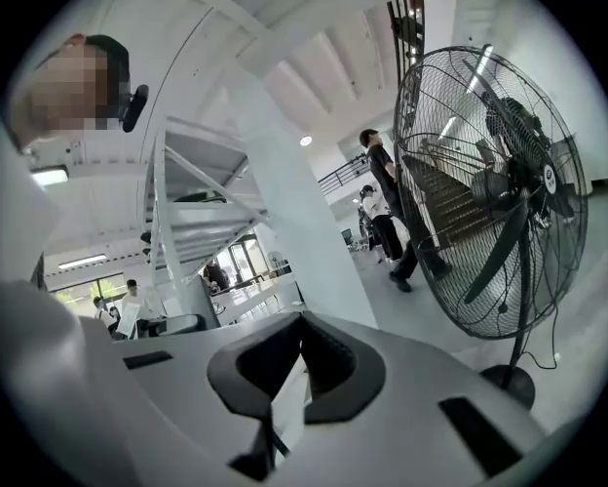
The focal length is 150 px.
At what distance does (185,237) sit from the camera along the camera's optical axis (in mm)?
705

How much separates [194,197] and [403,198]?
0.954 metres

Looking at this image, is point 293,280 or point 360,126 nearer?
point 293,280

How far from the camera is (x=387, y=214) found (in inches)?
92.18

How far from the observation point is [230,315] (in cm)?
43.5

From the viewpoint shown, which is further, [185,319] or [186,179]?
[186,179]

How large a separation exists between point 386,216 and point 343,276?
2.197 metres

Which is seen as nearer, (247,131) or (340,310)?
(340,310)

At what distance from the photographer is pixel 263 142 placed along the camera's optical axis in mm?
642

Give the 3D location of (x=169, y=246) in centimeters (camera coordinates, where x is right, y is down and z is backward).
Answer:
(-38.8, 1.0, -33.6)

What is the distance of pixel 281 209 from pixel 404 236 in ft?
8.188

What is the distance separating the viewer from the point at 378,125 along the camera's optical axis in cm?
403.0

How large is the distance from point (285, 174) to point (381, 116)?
19.752 feet

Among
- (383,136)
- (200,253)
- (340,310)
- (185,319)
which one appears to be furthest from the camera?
(383,136)

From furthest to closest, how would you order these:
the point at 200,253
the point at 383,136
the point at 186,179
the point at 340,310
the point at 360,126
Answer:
the point at 360,126, the point at 383,136, the point at 200,253, the point at 186,179, the point at 340,310

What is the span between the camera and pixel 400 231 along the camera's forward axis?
2.298 m

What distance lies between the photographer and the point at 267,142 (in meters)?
0.632

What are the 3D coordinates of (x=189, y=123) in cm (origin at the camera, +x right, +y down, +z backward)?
(-56.9, -59.1, -49.1)

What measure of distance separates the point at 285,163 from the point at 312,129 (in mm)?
5992

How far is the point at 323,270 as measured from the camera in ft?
1.959

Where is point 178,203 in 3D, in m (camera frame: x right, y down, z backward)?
(-0.443, -0.140, -0.419)

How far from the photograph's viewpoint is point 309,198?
0.622 metres

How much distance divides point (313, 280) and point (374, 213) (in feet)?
7.312
